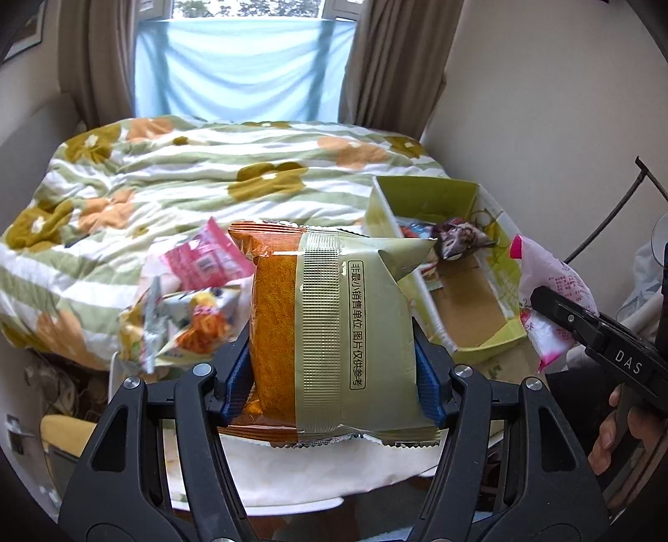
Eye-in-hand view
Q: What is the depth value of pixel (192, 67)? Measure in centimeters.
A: 98.5 centimeters
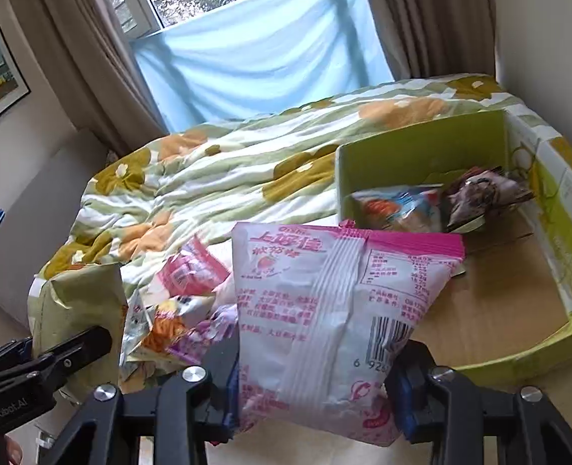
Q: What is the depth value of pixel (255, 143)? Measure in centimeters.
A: 116.8 centimeters
